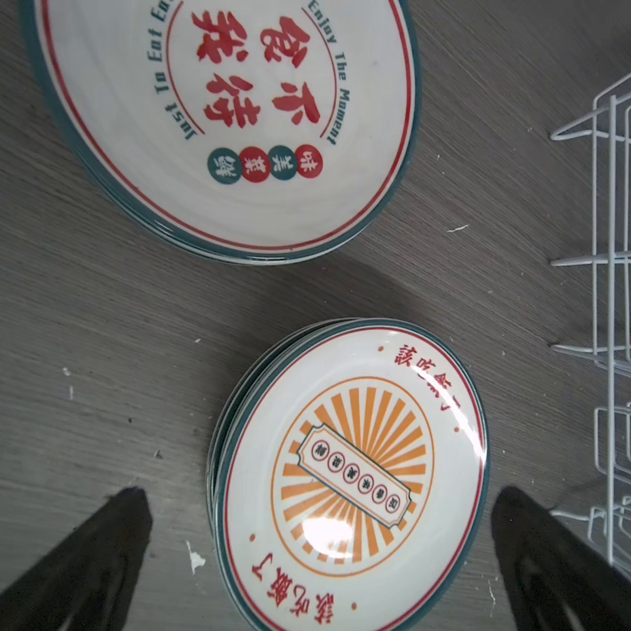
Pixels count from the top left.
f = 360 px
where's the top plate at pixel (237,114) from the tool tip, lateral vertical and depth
Left by 1.6 inches, up by 3.5 inches, forward by 6.0 inches
